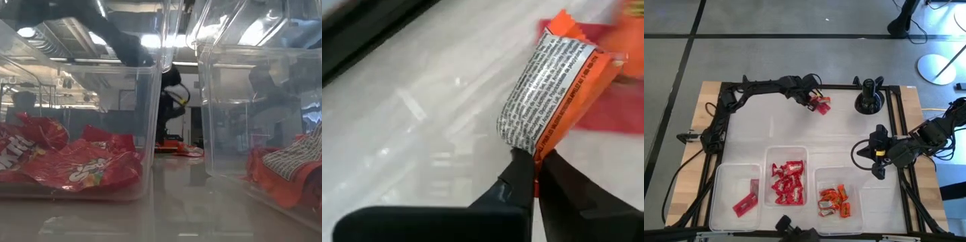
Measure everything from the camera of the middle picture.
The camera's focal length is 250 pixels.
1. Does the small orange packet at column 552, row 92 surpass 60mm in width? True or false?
False
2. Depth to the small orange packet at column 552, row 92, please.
9.4cm
